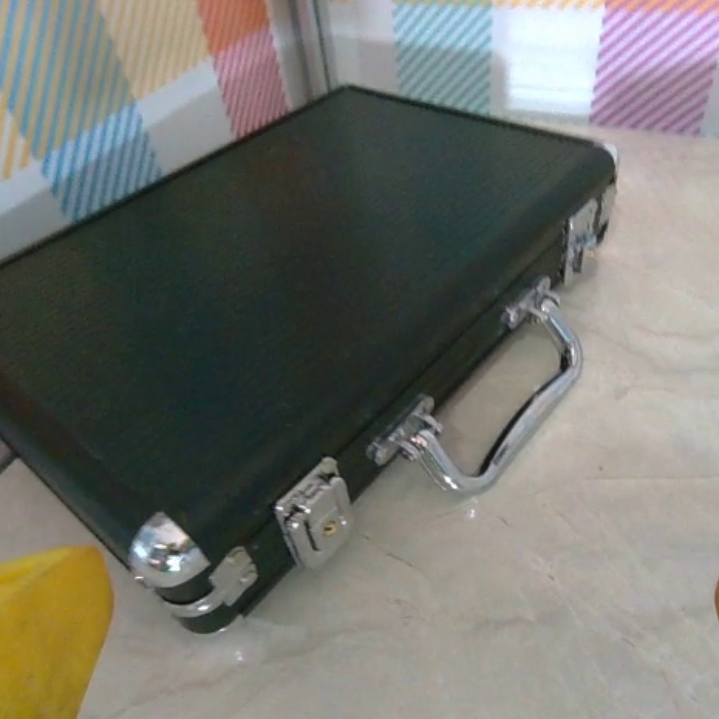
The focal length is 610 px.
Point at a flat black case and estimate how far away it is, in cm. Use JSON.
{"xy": [232, 302], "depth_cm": 24.9}
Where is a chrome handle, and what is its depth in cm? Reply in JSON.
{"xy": [534, 402], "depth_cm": 26.9}
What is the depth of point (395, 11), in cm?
50.9
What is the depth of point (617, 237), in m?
0.373
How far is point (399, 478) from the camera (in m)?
0.257
